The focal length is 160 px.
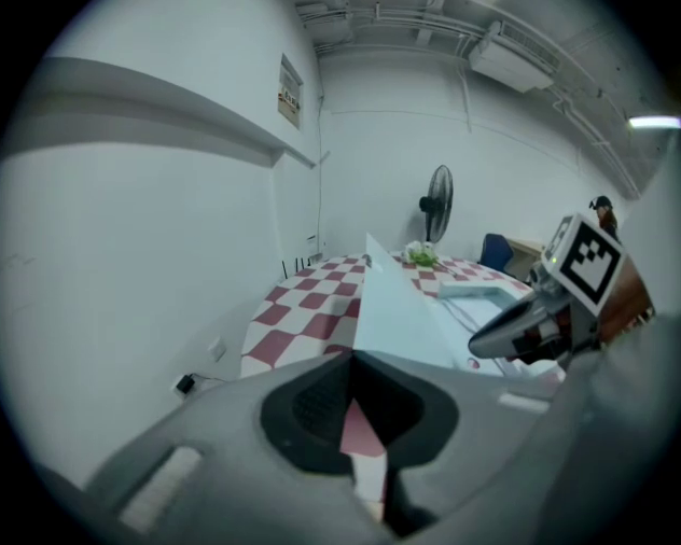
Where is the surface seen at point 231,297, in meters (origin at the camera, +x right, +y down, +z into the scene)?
(-0.609, 0.141, 0.809)

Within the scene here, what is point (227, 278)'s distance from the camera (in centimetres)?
78.6

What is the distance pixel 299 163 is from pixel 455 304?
5.006ft

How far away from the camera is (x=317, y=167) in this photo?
1592mm

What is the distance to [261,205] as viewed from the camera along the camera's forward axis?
1016 millimetres

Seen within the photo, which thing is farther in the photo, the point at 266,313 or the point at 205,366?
the point at 205,366

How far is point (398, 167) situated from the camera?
151.4cm

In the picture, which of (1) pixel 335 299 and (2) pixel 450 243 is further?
(2) pixel 450 243

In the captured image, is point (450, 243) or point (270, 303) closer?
point (270, 303)

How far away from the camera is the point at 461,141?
49.26 inches

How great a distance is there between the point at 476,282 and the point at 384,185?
5.196ft

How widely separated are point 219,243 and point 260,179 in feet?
1.818

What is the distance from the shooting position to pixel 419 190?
5.157ft

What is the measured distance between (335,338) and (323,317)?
0.077 metres

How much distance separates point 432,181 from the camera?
1277 mm

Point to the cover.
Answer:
(388,305)

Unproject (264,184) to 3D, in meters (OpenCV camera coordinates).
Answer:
(-0.542, -0.623, 1.018)

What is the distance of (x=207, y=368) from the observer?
23.81 inches
